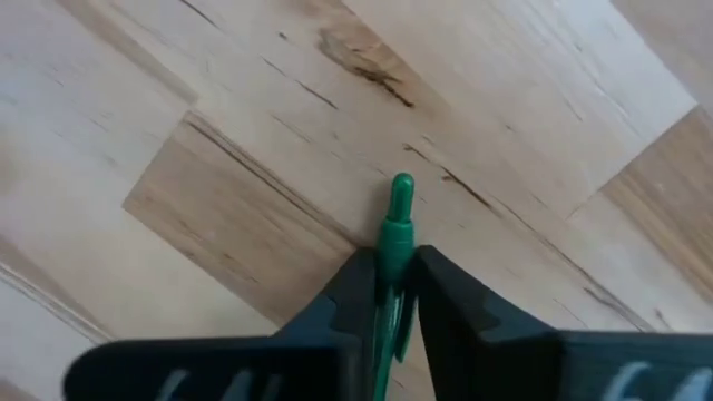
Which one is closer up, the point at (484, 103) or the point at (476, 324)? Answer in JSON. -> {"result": "point at (476, 324)"}
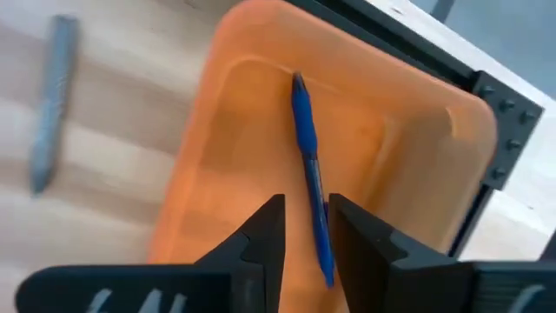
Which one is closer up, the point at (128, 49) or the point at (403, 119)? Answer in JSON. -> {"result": "point at (128, 49)"}
